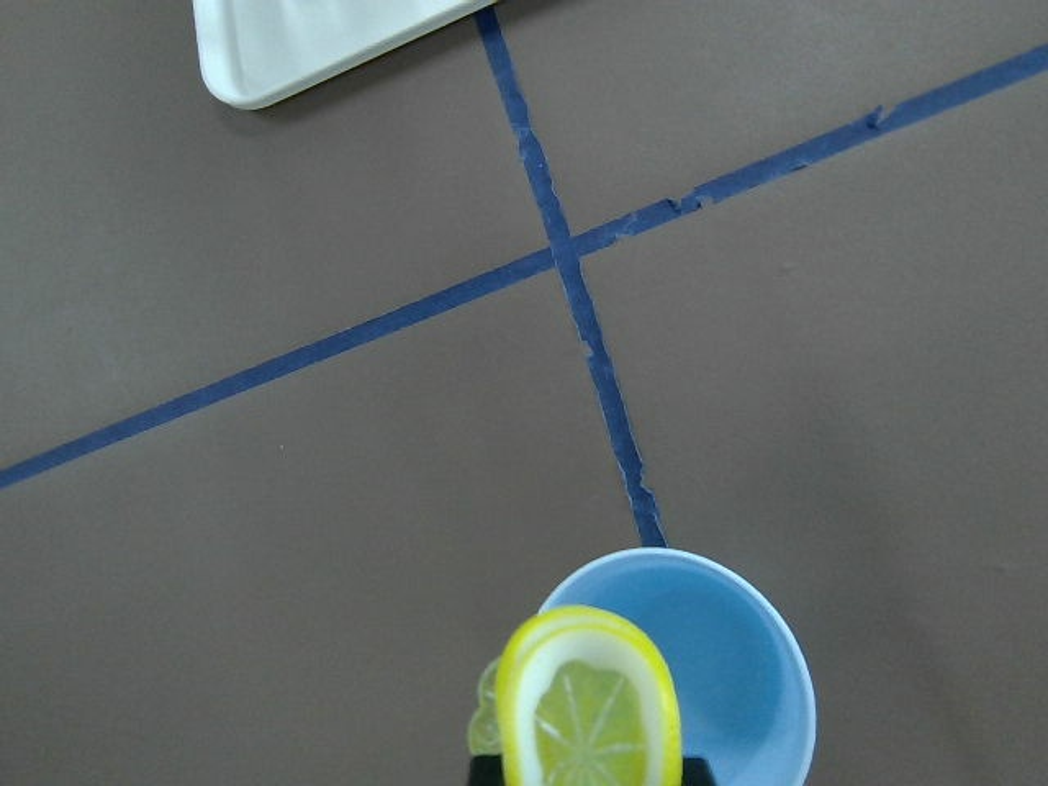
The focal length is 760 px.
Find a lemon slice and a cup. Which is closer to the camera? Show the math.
Lemon slice: pixel (587, 711), depth ~ 13.8 cm
Cup: pixel (732, 655), depth ~ 25.3 cm
Depths: 13.8 < 25.3
Answer: lemon slice
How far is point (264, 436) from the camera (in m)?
0.349
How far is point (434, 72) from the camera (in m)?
0.358
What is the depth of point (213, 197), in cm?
38.5
